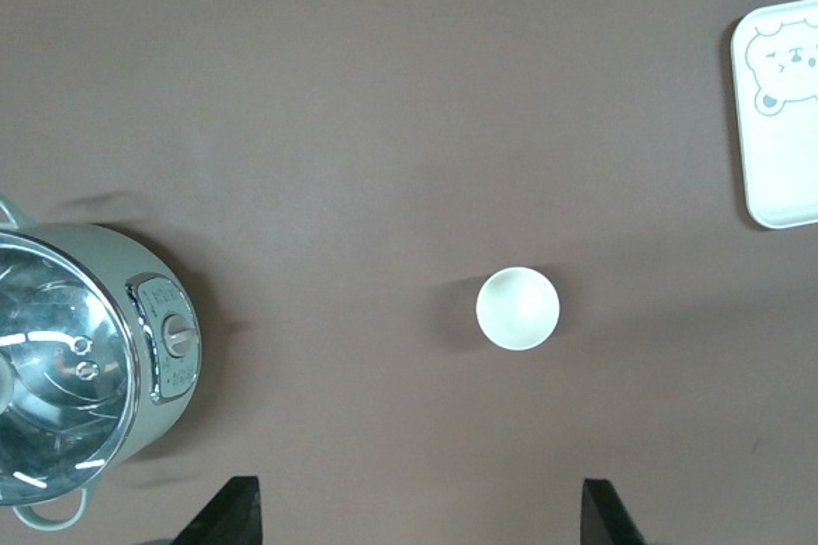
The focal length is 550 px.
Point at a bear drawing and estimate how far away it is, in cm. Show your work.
Position in the image: (796, 59)
Endpoints: (791, 22), (804, 99)
Span in the image = sqrt((804 - 791)^2 + (99 - 22)^2) = 78 px
Physical span: about 7.7 cm
Depth = focal length * physical span / span in the image = 550 * 7.7 / 78 = 54.3 cm
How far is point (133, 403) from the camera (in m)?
0.47
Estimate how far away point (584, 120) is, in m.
0.56
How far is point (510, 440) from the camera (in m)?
0.61
